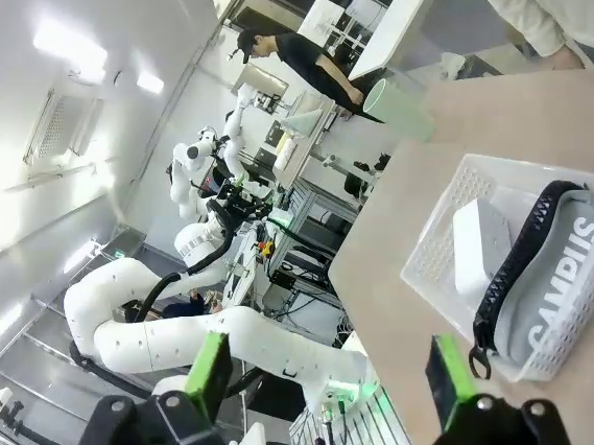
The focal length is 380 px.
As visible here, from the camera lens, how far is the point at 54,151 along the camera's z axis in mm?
2730

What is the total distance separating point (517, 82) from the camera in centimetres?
62.3

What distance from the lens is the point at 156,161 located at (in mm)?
4647

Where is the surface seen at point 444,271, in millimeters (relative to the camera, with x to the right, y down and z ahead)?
(229, 76, 554)

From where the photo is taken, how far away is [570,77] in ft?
1.622

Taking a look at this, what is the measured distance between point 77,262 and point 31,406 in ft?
6.471

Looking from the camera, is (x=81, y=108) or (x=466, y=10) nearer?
(x=466, y=10)

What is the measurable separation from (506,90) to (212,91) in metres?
4.478

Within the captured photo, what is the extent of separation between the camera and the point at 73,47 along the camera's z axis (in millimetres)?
2214

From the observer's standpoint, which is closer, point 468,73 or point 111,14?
point 468,73

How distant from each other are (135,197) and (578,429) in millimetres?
5062

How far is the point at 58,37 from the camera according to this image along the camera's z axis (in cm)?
197.4

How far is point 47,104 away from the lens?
90.28 inches

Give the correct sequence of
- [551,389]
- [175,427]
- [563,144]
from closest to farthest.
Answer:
[175,427] → [551,389] → [563,144]

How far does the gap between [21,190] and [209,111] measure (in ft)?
8.883

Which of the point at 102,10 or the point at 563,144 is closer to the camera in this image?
the point at 563,144

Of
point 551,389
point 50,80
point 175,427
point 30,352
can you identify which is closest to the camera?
point 175,427

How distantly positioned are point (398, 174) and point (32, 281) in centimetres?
364.0

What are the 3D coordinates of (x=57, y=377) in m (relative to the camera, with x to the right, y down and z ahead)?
(-1.983, 1.272, 2.493)

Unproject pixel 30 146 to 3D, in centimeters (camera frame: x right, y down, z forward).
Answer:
(-203.8, -57.8, 234.2)

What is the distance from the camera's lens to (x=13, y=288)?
271.3 cm

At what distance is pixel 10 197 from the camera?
2389mm

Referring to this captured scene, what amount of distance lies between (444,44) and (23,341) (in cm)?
390.6
